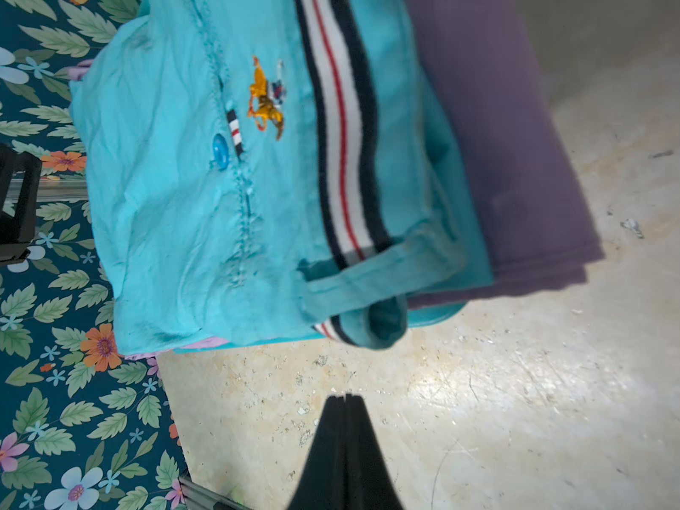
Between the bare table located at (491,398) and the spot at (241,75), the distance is 24.9 centimeters.
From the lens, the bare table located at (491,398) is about 21.4 centimeters away.
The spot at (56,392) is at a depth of 61.5 centimeters.
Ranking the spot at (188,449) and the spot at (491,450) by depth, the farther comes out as the spot at (188,449).
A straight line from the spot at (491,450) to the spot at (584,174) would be 18.9 centimeters long.
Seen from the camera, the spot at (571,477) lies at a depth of 19.3 centimeters.
